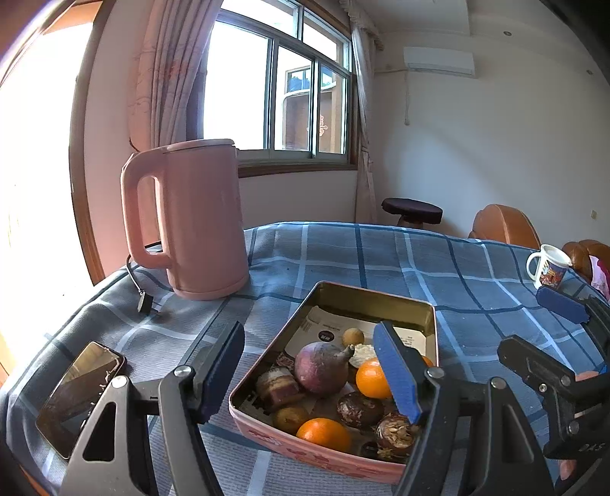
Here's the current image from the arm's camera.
Compute the depth of the surface at <311, 122> in camera coordinates. Report lengths in mm.
Answer:
The surface at <311, 122> has a depth from the camera of 1685 millimetres.
Estimate the camera's range to the surface at <162, 286>. Report lengths in mm.
Answer:
The surface at <162, 286> sits 337 millimetres from the camera.
How far does the camera sit from the surface at <139, 398> in mm?
Answer:
In camera coordinates, the surface at <139, 398> has a depth of 58 millimetres.
does the camera sit more than 100 millimetres from the surface at <469, 361>
True or false?
Answer:
True.
Could you work out the distance between the surface at <139, 398> and the surface at <311, 122> in mm?
Answer:
The straight-line distance between the surface at <139, 398> and the surface at <311, 122> is 2028 millimetres.
Which would the camera see as farther away: the surface at <251, 182> or the surface at <372, 96>?
Answer:
For the surface at <251, 182> versus the surface at <372, 96>, the deeper object is the surface at <372, 96>.
